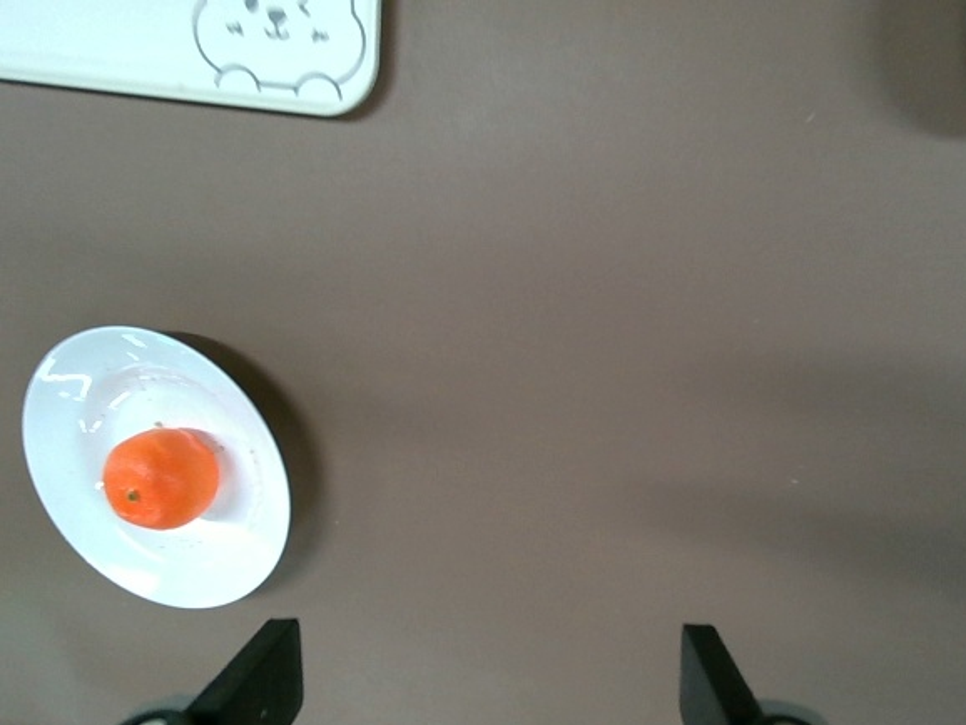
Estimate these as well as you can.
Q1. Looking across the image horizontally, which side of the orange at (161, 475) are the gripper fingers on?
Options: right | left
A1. right

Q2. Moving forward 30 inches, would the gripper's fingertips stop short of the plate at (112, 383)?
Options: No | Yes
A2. No

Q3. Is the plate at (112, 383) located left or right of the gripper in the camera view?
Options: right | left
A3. left

